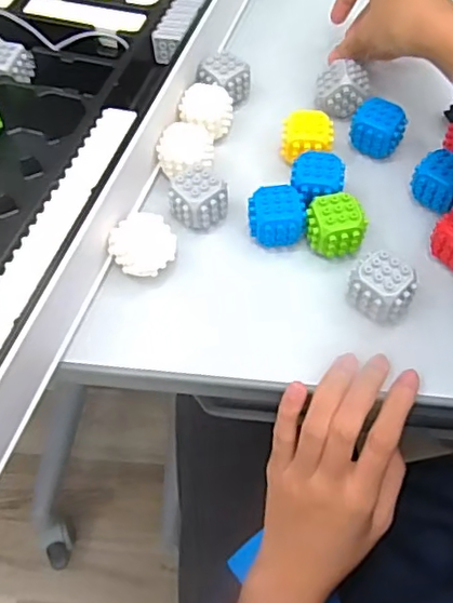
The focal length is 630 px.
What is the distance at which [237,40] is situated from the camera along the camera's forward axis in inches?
21.89

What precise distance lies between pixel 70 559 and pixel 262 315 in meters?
0.645

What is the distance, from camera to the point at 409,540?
1.688 ft

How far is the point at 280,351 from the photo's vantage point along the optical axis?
43.5 centimetres

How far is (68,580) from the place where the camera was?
2.991ft

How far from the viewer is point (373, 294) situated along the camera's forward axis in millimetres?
383

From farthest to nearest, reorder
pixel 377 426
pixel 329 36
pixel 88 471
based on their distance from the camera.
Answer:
pixel 88 471 → pixel 329 36 → pixel 377 426

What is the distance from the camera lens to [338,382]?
0.378 meters

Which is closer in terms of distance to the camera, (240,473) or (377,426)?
(377,426)

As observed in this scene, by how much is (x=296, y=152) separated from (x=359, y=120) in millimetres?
55

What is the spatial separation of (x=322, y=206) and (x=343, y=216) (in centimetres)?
1.5

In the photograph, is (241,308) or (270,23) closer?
(241,308)

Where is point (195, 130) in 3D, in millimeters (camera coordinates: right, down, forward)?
(-23, -126, 458)

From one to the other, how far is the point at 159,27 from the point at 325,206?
0.215m

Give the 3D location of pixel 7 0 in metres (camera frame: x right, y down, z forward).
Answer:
(-0.185, -0.254, 0.520)

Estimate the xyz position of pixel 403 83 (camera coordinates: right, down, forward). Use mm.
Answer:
(147, -181, 511)

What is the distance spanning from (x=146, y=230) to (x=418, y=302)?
0.187 m

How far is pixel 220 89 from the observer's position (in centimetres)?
48.0

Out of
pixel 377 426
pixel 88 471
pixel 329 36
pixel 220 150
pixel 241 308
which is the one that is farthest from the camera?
pixel 88 471

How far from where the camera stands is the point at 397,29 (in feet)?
1.375

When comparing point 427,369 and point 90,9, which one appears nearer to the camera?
point 427,369

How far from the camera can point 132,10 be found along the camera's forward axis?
0.503m

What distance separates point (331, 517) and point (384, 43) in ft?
1.059
